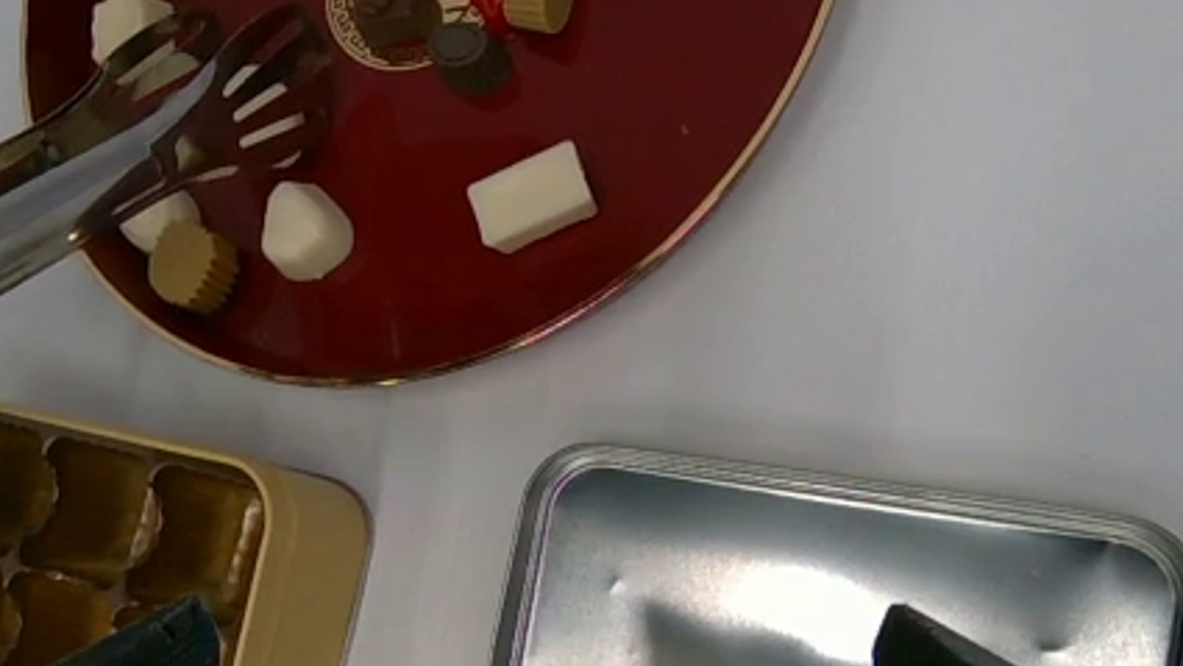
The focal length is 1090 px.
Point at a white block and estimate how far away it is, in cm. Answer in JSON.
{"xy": [541, 196], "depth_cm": 33.3}
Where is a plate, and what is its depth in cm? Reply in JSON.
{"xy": [672, 76], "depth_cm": 34.0}
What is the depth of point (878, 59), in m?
0.323
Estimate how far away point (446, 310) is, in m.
0.356
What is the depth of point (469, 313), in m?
0.352
